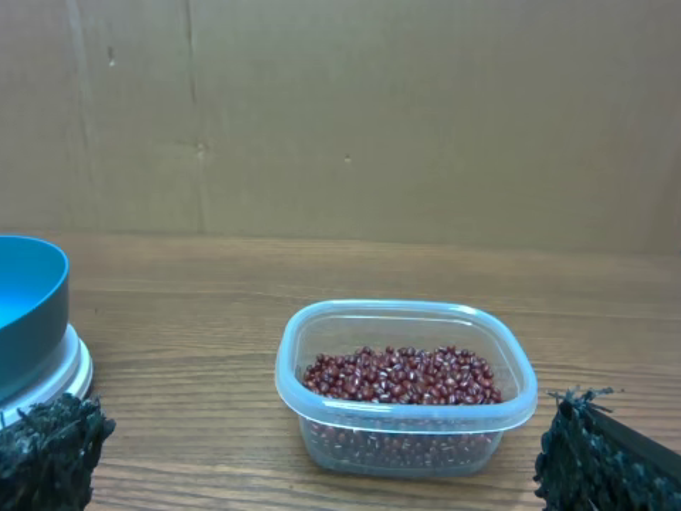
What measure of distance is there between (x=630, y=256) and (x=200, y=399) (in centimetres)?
58.7

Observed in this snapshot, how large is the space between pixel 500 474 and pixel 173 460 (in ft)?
0.703

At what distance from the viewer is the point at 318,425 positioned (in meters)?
0.268

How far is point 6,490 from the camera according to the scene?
6.6 centimetres

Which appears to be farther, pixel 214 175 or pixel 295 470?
pixel 214 175

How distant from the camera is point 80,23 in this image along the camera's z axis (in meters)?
0.530

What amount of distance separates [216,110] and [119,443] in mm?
406

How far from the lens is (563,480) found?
0.092 m

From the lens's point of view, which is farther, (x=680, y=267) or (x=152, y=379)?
(x=680, y=267)

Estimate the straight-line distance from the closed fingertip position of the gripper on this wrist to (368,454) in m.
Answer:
0.202

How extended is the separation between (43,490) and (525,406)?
243 mm

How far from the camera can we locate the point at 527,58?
54.4cm

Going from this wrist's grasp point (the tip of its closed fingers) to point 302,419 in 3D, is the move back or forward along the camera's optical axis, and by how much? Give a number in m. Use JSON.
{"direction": "forward", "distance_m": 0.184}

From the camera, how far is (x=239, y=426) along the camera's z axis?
329 millimetres

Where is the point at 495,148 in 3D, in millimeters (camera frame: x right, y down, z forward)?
(197, -137, 589)

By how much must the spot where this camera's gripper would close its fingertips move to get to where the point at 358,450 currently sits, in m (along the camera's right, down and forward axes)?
(0.013, 0.082, 0.181)

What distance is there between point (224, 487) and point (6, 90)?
1.852 feet

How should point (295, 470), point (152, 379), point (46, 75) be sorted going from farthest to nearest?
point (46, 75) > point (152, 379) > point (295, 470)

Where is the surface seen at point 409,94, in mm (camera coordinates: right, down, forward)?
(84, -197, 563)

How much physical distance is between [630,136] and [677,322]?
24.0 cm

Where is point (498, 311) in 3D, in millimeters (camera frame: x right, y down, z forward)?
(166, 59, 486)

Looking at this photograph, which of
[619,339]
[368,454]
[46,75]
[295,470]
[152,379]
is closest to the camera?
[368,454]

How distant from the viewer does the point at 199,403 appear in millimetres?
347

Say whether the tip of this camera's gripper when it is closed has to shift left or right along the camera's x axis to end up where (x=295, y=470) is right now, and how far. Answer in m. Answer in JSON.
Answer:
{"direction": "left", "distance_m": 0.027}

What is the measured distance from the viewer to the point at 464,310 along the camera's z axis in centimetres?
35.0

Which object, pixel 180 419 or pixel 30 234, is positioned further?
pixel 30 234

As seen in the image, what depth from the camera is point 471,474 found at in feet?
0.987
